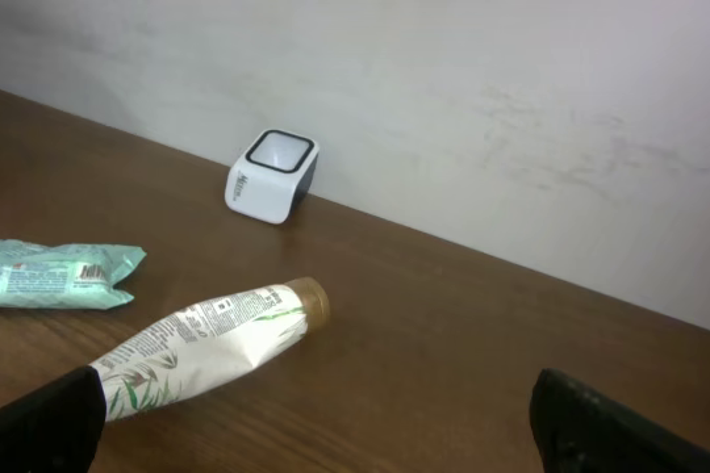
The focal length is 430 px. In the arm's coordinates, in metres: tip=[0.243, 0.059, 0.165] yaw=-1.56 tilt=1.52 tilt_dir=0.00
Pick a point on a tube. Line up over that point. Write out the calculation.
Tube: pixel (224, 335)
Going straight down, the gripper lands: below the image
Offset right in the image ≈ -0.037 m
Offset up in the image ≈ 0.167 m
Image right, in the arm's axes = (cos(yaw), sin(yaw)) = (cos(-1.56), sin(-1.56)) = (0.011, -1.000)
Image up, in the arm's axes = (-sin(yaw), cos(yaw)) = (1.000, 0.011)
Move = offset right * image right + offset up * image up = -0.037 * (0.011, -1.000) + 0.167 * (1.000, 0.011) = (0.167, 0.039) m
Goal = tip + move = (0.243, 0.059) + (0.167, 0.039) = (0.410, 0.098) m
Distance to move = sqrt(0.167^2 + 0.039^2) = 0.171 m
Lined up before the move (within 0.02 m)? 0.171 >= 0.02, so no
